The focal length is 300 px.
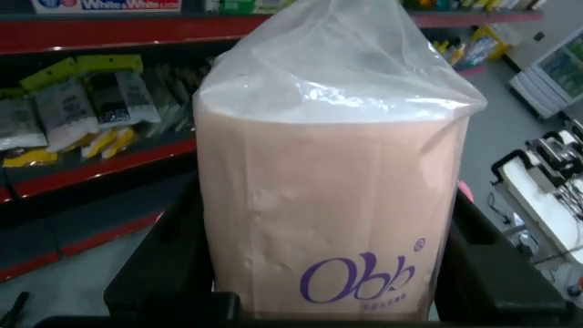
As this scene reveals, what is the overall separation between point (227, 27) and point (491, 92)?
10.621 ft

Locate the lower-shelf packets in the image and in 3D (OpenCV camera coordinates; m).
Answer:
(82, 100), at (-0.515, -0.162, 0.748)

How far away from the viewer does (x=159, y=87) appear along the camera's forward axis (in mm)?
889

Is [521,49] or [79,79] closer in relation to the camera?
[79,79]

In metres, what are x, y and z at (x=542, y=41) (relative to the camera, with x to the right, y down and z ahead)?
(2.725, -1.328, 3.175)

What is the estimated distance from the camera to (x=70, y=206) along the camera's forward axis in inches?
41.80

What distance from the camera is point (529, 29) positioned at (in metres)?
3.25

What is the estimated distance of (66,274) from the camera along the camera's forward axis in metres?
1.04

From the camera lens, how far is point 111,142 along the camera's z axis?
785 mm

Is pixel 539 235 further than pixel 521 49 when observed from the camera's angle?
No

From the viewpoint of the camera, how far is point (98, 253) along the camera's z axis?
1.11 metres

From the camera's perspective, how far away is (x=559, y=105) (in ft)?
9.86

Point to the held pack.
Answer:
[337, 182]

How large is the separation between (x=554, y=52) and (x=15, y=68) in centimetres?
414.4

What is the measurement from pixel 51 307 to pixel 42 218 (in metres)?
0.30

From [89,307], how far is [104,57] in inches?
32.39

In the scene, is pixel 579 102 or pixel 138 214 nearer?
pixel 138 214

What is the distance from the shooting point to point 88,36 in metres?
0.49

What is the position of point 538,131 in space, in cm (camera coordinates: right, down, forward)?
(255.1, -34.3, 301.5)
